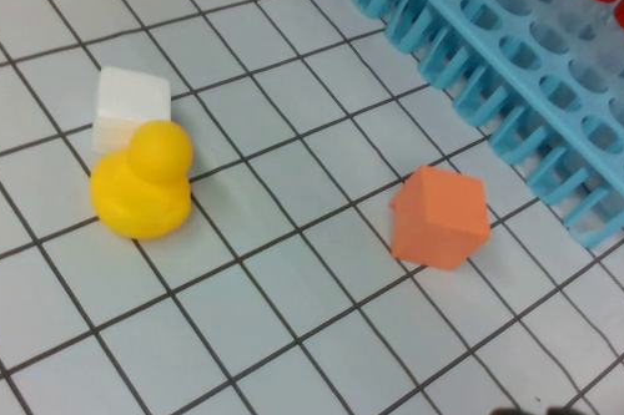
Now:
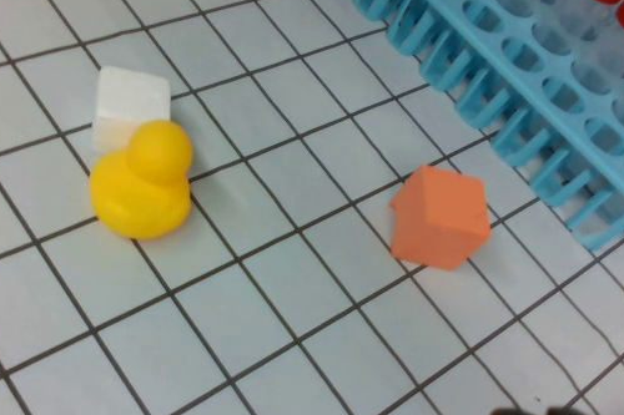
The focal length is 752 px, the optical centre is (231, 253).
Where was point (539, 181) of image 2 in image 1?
[536, 179]
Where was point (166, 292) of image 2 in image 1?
[167, 292]
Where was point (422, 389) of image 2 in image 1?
[422, 389]
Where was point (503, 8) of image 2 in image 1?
[501, 6]
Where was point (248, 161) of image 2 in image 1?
[249, 161]
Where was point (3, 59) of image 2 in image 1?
[3, 59]
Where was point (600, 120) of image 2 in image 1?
[597, 118]
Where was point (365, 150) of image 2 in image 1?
[364, 150]
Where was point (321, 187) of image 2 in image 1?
[321, 187]
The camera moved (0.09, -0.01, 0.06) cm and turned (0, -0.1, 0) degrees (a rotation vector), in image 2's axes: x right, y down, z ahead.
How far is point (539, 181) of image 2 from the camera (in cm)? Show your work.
Match in image 1: (536, 179)
Lens distortion: small
Corrected for the turn = (536, 179) rotated by (0, 0.1, 0) degrees = (538, 179)
Shift in y = 179 - 181 = -2 px, too small to triangulate
Estimated depth ≈ 43.5 cm
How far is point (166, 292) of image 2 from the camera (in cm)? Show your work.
Match in image 1: (167, 292)
Lens distortion: small
Corrected for the turn = (167, 292) rotated by (0, 0.1, 0) degrees = (168, 292)
Shift in x = 168 - 166 = 2 px, too small to triangulate
Estimated depth ≈ 33.8 cm
